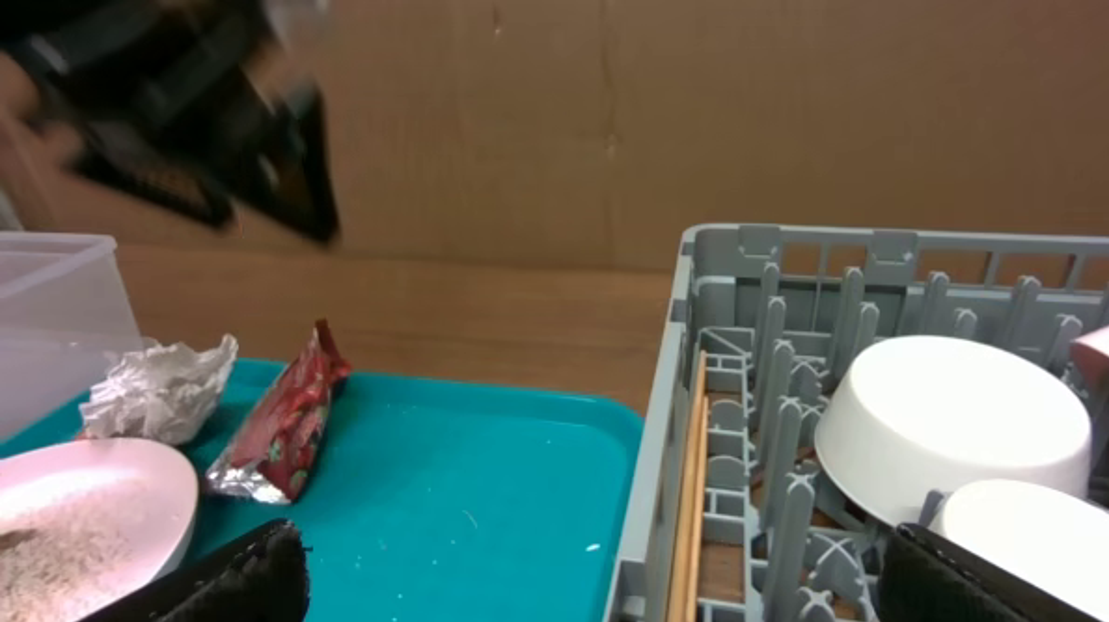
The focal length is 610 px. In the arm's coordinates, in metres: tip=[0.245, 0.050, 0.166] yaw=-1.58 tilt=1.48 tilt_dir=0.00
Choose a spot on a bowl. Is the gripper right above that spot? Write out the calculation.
Bowl: pixel (951, 416)
Spot straight below the gripper: below the picture
Offset right in the picture ≈ 0.151 m
Offset up in the picture ≈ 0.142 m
Picture right, in the arm's axes = (cos(yaw), sin(yaw)) = (cos(-1.58), sin(-1.58)) = (-0.009, -1.000)
Picture up, in the arm's axes = (-sin(yaw), cos(yaw)) = (1.000, -0.009)
Move = offset right × picture right + offset up × picture up = 0.151 × (-0.009, -1.000) + 0.142 × (1.000, -0.009) = (0.141, -0.152) m
Target = tip + move = (0.245, 0.050) + (0.141, -0.152) = (0.386, -0.102) m
Length of the move = √(0.141² + (-0.152)²) = 0.207 m
Lined up (within 0.02 m)? 0.207 ≥ 0.02, so no
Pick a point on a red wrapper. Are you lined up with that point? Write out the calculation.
Red wrapper: pixel (263, 466)
Spot straight below the gripper: below the picture
Offset right in the picture ≈ -0.187 m
Offset up in the picture ≈ 0.185 m
Picture right, in the arm's axes = (cos(yaw), sin(yaw)) = (cos(-1.58), sin(-1.58)) = (-0.009, -1.000)
Picture up, in the arm's axes = (-sin(yaw), cos(yaw)) = (1.000, -0.009)
Move = offset right × picture right + offset up × picture up = -0.187 × (-0.009, -1.000) + 0.185 × (1.000, -0.009) = (0.187, 0.185) m
Target = tip + move = (0.245, 0.050) + (0.187, 0.185) = (0.432, 0.235) m
Length of the move = √(0.187² + 0.185²) = 0.263 m
Lined up (within 0.02 m)? 0.263 ≥ 0.02, so no
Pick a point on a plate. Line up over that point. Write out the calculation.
Plate: pixel (97, 494)
Spot straight below the gripper: below the picture
Offset right in the picture ≈ -0.287 m
Offset up in the picture ≈ 0.183 m
Picture right, in the arm's axes = (cos(yaw), sin(yaw)) = (cos(-1.58), sin(-1.58)) = (-0.009, -1.000)
Picture up, in the arm's axes = (-sin(yaw), cos(yaw)) = (1.000, -0.009)
Move = offset right × picture right + offset up × picture up = -0.287 × (-0.009, -1.000) + 0.183 × (1.000, -0.009) = (0.186, 0.285) m
Target = tip + move = (0.245, 0.050) + (0.186, 0.285) = (0.431, 0.335) m
Length of the move = √(0.186² + 0.285²) = 0.340 m
Lined up to begin with (within 0.02 m)? 0.340 ≥ 0.02, so no
